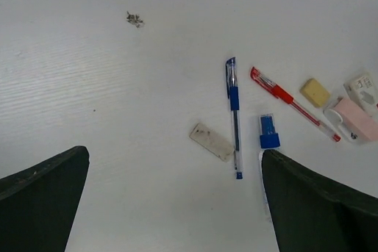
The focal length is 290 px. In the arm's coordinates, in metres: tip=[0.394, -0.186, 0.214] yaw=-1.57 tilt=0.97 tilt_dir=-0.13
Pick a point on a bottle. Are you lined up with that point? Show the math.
Bottle: at (269, 132)
Where the gripper would land if lowered straight down: (148, 147)
Offset right in the picture ≈ 0.139 m
Offset up in the picture ≈ 0.018 m
Picture right, in the arm's axes = (cos(yaw), sin(yaw)) = (cos(-1.57), sin(-1.57)) = (0.001, -1.000)
Picture up, in the arm's axes = (-sin(yaw), cos(yaw)) = (1.000, 0.001)
Move = offset right × picture right + offset up × picture up = 0.139 × (0.001, -1.000) + 0.018 × (1.000, 0.001) = (0.018, -0.139) m
New position = tip + move = (0.394, -0.186) + (0.018, -0.139) = (0.412, -0.325) m
Length of the move = √(0.018² + (-0.139)²) = 0.140 m
Lined up (within 0.02 m)? 0.140 ≥ 0.02, so no
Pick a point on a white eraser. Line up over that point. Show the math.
White eraser: at (212, 141)
Where the gripper would land if lowered straight down: (148, 147)
Offset right in the picture ≈ 0.073 m
Offset up in the picture ≈ 0.008 m
Picture right, in the arm's axes = (cos(yaw), sin(yaw)) = (cos(-1.57), sin(-1.57)) = (0.001, -1.000)
Picture up, in the arm's axes = (-sin(yaw), cos(yaw)) = (1.000, 0.001)
Move = offset right × picture right + offset up × picture up = 0.073 × (0.001, -1.000) + 0.008 × (1.000, 0.001) = (0.008, -0.073) m
New position = tip + move = (0.394, -0.186) + (0.008, -0.073) = (0.402, -0.259) m
Length of the move = √(0.008² + (-0.073)²) = 0.073 m
Already lined up (within 0.02 m)? 0.073 ≥ 0.02, so no
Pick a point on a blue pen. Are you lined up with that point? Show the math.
Blue pen: at (232, 116)
Where the gripper would land if lowered straight down: (148, 147)
Offset right in the picture ≈ 0.101 m
Offset up in the picture ≈ 0.038 m
Picture right, in the arm's axes = (cos(yaw), sin(yaw)) = (cos(-1.57), sin(-1.57)) = (0.001, -1.000)
Picture up, in the arm's axes = (-sin(yaw), cos(yaw)) = (1.000, 0.001)
Move = offset right × picture right + offset up × picture up = 0.101 × (0.001, -1.000) + 0.038 × (1.000, 0.001) = (0.038, -0.101) m
New position = tip + move = (0.394, -0.186) + (0.038, -0.101) = (0.432, -0.287) m
Length of the move = √(0.038² + (-0.101)²) = 0.108 m
Lined up (within 0.02 m)? 0.108 ≥ 0.02, so no
